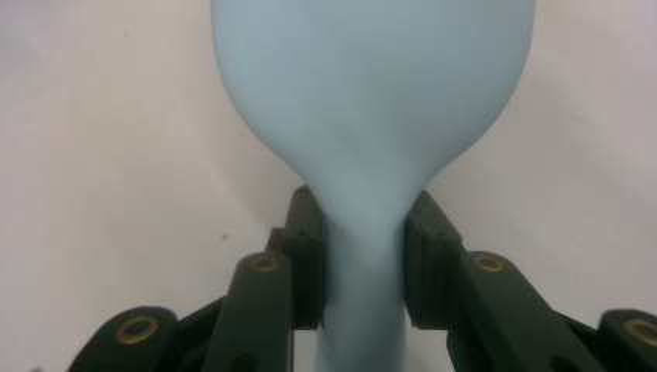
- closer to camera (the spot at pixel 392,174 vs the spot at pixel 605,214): spot at pixel 392,174
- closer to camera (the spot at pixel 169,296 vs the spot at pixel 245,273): spot at pixel 245,273
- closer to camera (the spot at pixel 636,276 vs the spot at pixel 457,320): spot at pixel 457,320
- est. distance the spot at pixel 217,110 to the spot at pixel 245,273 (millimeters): 120
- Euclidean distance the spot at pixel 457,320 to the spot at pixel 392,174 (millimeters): 34
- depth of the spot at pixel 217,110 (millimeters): 165
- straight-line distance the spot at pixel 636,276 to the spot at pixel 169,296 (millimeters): 196
